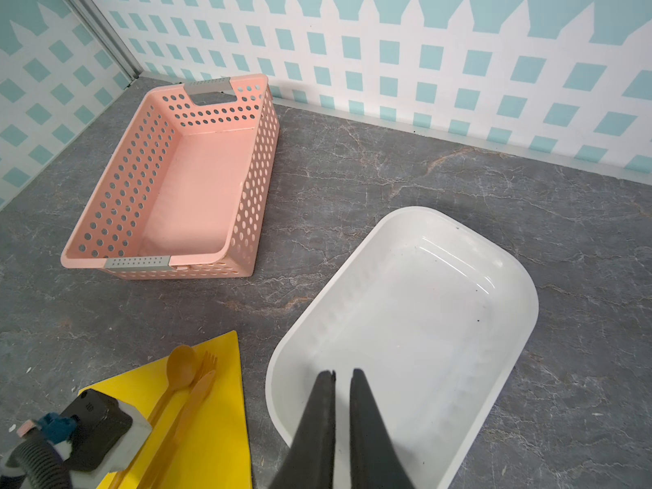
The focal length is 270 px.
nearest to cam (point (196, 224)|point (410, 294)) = point (410, 294)
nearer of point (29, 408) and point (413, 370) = point (413, 370)
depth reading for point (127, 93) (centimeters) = 62.8
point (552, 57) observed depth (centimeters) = 29.9
